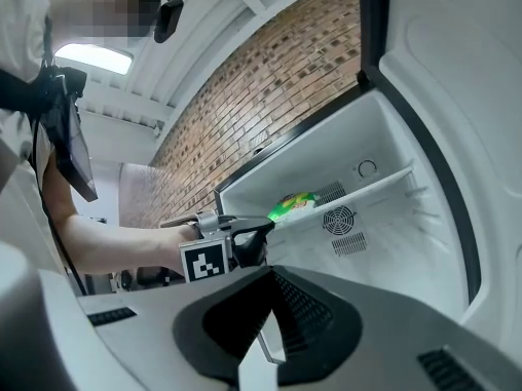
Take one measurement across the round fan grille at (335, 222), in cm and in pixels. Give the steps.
Real span ≈ 8.7 cm
Edges: (323, 228), (354, 215)
Span in the image = √((354 - 323)² + (228 - 215)²) = 34 px
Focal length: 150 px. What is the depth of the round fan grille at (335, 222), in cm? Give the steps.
Distance from the camera = focal length · real span / span in the image = 150 · 8.7 / 34 = 38.4 cm
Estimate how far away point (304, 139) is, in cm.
25.0
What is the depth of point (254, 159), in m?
0.30
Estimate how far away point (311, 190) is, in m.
0.45
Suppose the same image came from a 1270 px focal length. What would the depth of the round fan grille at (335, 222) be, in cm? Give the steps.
Distance from the camera = focal length · real span / span in the image = 1270 · 8.7 / 34 = 325.0 cm
